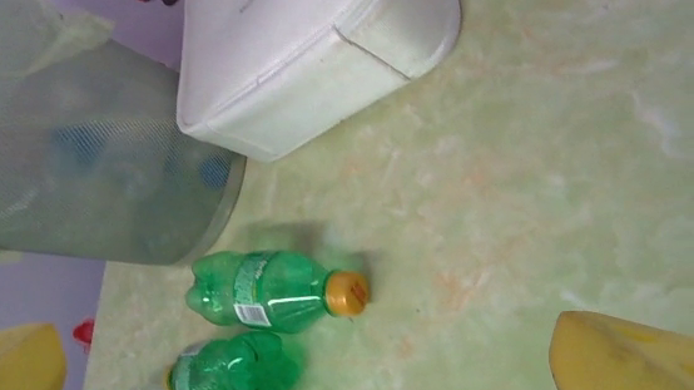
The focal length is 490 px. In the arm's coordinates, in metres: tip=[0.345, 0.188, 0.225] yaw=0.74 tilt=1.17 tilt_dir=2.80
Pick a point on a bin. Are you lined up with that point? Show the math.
Bin: pixel (82, 164)
Where the gripper would land if lowered straight down: (662, 384)
Error right in the picture ≈ -0.317 m
Error up in the picture ≈ 0.181 m
Picture right, in the arm's axes = (cos(yaw), sin(yaw)) = (cos(0.74), sin(0.74)) = (0.738, 0.674)
Picture up, in the arm's axes = (-sin(yaw), cos(yaw)) = (-0.674, 0.738)
Move = error right · picture right + error up · picture up = -0.317 · (0.738, 0.674) + 0.181 · (-0.674, 0.738) = (-0.356, -0.080) m
Target = tip + move = (0.345, 0.188) + (-0.356, -0.080) = (-0.011, 0.108) m
Length of the move = √((-0.356)² + (-0.080)²) = 0.365 m
Lined up (within 0.02 m)? 0.365 ≥ 0.02, so no
